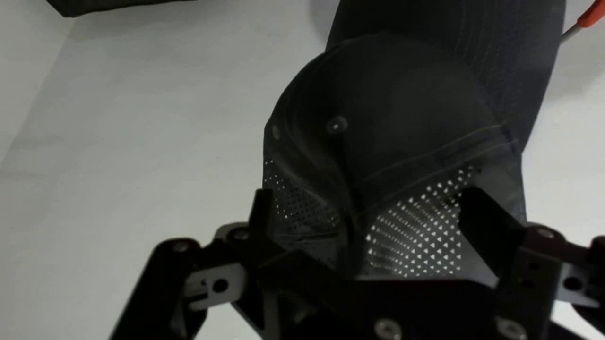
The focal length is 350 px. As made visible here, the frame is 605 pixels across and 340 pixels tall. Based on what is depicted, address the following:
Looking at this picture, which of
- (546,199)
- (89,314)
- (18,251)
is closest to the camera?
(546,199)

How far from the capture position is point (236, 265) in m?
0.110

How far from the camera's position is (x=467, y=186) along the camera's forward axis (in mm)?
146

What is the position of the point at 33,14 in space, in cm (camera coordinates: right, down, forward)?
(-82.7, -47.7, 106.1)

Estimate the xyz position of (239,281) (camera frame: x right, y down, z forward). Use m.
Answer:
(-0.022, 0.037, 0.117)

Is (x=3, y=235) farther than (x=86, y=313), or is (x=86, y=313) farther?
(x=3, y=235)

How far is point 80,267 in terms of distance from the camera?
829mm

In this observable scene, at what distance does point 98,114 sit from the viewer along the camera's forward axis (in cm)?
101.7

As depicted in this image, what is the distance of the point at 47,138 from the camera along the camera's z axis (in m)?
1.040

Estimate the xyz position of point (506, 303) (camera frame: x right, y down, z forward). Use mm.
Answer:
(45, 29, 77)

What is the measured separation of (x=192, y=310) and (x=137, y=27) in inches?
48.50

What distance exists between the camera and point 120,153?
3.076ft

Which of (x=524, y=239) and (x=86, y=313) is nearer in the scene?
(x=524, y=239)

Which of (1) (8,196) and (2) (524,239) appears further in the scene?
(1) (8,196)

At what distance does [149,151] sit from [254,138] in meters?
0.297

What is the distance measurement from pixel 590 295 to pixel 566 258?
17mm

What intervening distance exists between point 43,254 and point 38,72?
0.596 meters

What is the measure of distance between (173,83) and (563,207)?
37.75 inches

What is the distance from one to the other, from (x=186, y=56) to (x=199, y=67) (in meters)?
0.067

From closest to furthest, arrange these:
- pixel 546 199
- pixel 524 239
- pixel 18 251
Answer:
pixel 524 239
pixel 546 199
pixel 18 251

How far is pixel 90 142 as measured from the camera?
981 millimetres

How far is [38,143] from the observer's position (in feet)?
3.412

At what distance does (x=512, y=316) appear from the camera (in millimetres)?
72
